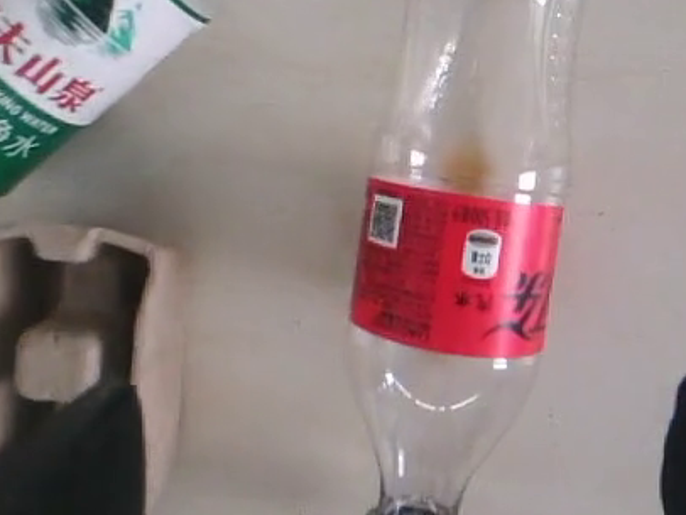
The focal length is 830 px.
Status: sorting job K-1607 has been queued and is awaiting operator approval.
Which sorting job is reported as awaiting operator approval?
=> The job awaiting approval is K-1607.
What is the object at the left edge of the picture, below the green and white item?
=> A moulded cardboard tray
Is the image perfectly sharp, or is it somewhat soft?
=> Somewhat soft
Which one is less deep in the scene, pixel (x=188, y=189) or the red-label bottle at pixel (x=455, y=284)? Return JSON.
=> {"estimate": "red-label bottle at pixel (x=455, y=284)"}
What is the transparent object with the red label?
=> A plastic bottle
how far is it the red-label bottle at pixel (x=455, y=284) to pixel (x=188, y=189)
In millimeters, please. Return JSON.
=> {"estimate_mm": 117}
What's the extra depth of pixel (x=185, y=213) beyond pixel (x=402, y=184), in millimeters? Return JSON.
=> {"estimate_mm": 67}
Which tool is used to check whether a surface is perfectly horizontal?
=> A spirit level
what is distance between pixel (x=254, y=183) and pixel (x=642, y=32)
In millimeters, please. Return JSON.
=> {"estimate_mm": 144}
